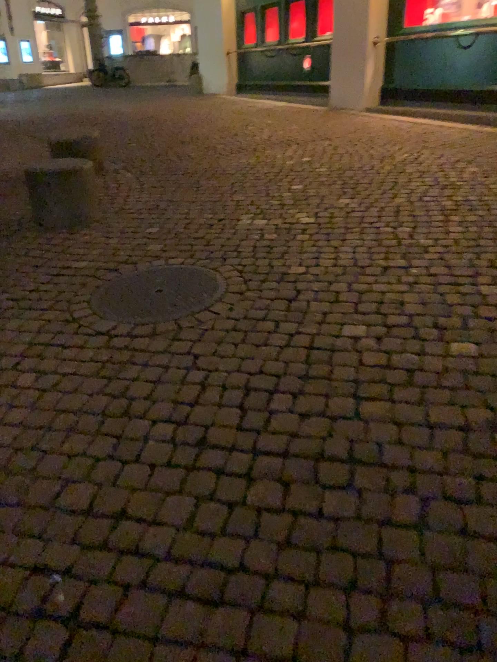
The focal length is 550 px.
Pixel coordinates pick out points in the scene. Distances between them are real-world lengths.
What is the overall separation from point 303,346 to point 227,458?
71cm

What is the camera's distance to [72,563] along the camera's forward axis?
146cm

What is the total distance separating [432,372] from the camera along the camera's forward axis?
2068 millimetres

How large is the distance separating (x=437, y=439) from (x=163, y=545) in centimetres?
91

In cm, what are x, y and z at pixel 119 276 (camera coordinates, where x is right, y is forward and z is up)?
(-73, 312, 27)

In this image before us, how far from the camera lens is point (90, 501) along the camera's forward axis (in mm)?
1650

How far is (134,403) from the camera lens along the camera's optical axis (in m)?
2.08

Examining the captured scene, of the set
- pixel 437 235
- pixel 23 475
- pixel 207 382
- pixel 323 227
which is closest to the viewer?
pixel 23 475

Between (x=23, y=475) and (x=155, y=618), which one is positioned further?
(x=23, y=475)

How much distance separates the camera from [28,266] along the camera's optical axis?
3.39 metres

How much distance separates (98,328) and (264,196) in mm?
2122

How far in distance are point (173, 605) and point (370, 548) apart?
52cm

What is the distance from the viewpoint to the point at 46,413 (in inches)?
81.7

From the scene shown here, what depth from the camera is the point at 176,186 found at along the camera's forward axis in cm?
473

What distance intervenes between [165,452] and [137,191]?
3.33m

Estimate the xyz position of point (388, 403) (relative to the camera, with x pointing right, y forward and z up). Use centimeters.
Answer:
(50, 193, -28)

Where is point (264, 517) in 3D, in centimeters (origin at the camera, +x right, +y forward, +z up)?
(5, 154, -55)

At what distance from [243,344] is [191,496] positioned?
872 mm

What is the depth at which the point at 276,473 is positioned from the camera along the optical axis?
66.5 inches

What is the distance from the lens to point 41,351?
8.14 ft

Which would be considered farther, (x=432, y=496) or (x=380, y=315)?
(x=380, y=315)

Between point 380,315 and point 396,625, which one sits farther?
point 380,315

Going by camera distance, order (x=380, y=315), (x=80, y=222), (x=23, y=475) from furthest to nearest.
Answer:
(x=80, y=222) > (x=380, y=315) > (x=23, y=475)
